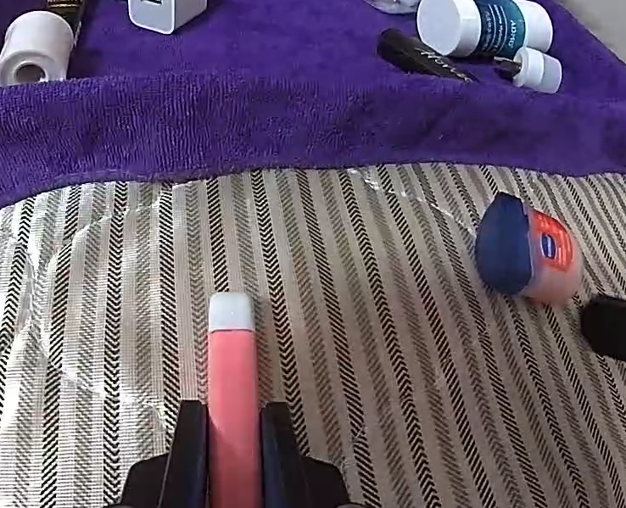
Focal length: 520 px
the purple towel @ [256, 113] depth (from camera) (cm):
15.8
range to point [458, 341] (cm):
15.2
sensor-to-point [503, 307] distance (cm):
16.3
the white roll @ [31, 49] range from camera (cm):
15.8
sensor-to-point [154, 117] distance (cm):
14.9
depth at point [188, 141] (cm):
15.8
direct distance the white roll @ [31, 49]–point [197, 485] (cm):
15.9
